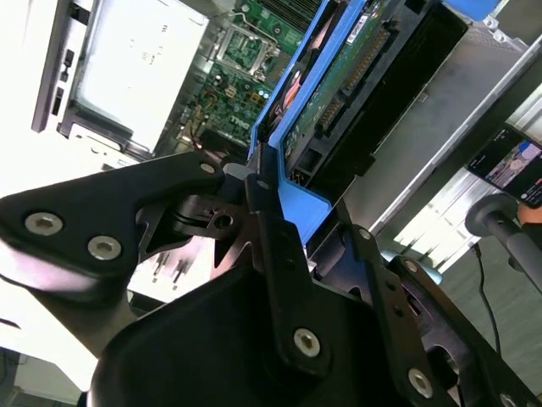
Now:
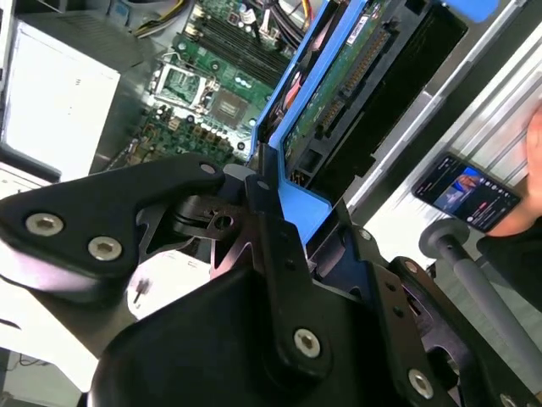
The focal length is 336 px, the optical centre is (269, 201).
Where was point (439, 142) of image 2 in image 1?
hidden
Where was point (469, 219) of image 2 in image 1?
[523, 195]
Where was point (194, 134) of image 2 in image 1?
[250, 102]
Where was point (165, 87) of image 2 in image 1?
[225, 51]
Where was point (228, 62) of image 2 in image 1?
[291, 25]
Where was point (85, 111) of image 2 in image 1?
[168, 61]
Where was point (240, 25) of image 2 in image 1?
out of view
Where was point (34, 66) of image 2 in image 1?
[121, 11]
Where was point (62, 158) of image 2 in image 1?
[137, 113]
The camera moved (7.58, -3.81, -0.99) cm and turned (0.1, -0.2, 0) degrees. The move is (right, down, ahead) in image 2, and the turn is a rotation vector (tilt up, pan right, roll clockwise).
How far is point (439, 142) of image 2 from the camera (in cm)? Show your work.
In image 1: hidden, so can't triangulate
Depth by eye: about 47.0 cm
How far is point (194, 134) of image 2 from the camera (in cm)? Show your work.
In image 1: (250, 102)
Lens distortion: small
With the camera's turn undone = (250, 102) rotated by (-0.1, 0.2, 0) degrees = (251, 103)
Disparity in x = 251 - 194 = 57 px
Pixels from centre = 251 - 269 = -18 px
Depth = (focal length * move right - pixels from centre * move ahead) / disparity = (336 * 7.58 - (-18) * (-0.99)) / 57 = (2546.88 - 17.82) / 57 = 2529.06 / 57 = 44.4 cm
